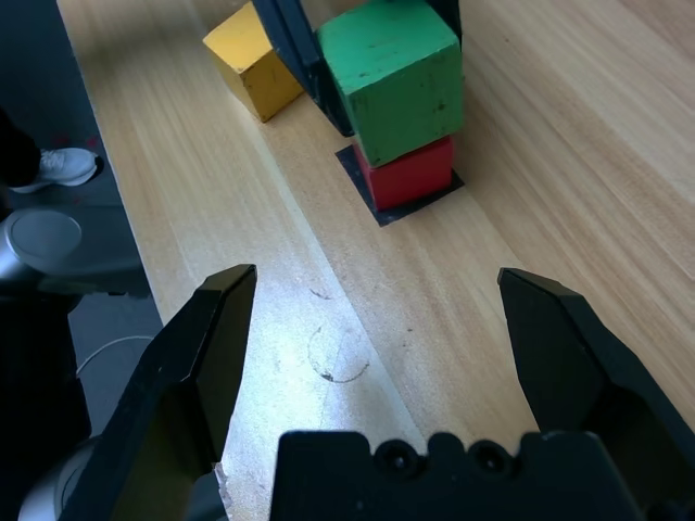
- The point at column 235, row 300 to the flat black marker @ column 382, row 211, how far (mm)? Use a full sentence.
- As the crow flies, the point at column 235, row 300 to the flat black marker @ column 382, row 211 is 129 millimeters.
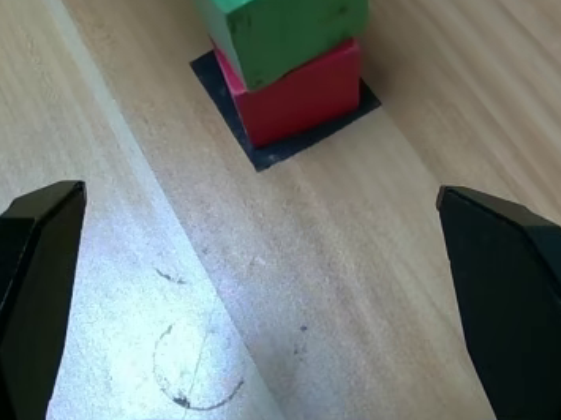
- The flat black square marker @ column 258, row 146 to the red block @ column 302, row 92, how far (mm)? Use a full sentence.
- As the crow flies, the flat black square marker @ column 258, row 146 to the red block @ column 302, row 92 is 30 millimeters.
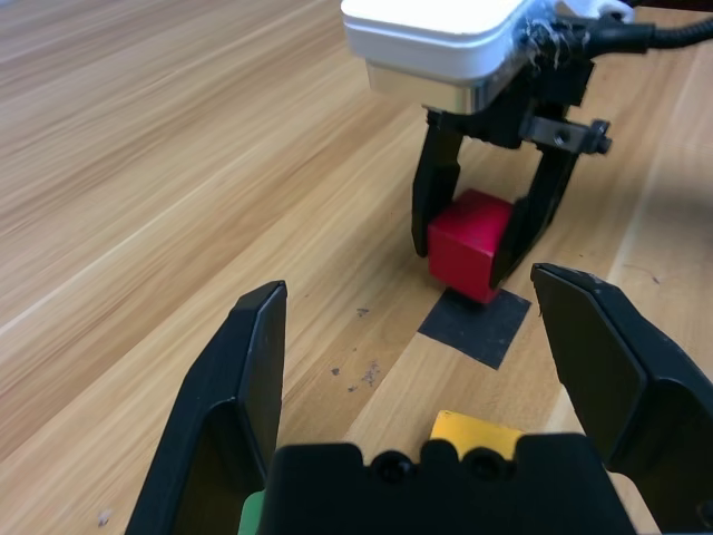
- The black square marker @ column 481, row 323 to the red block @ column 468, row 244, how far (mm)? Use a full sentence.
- As the crow flies, the black square marker @ column 481, row 323 to the red block @ column 468, row 244 is 56 millimeters.
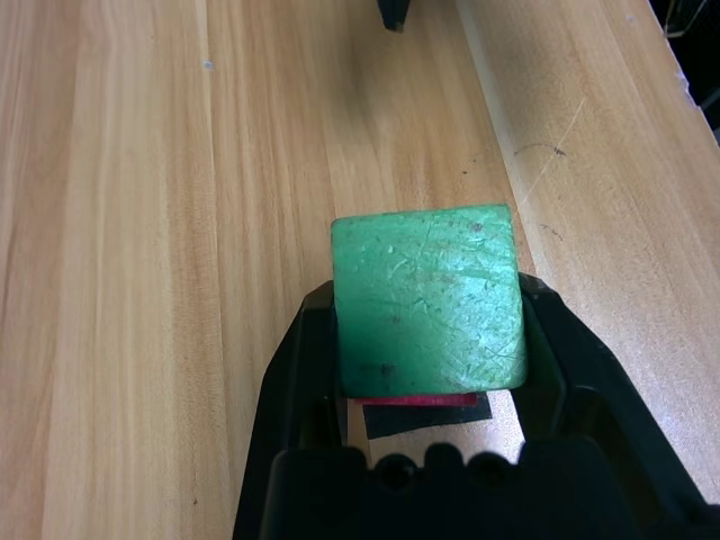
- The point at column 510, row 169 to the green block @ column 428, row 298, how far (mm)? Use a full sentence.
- As the crow flies, the point at column 510, row 169 to the green block @ column 428, row 298 is 128 millimeters.
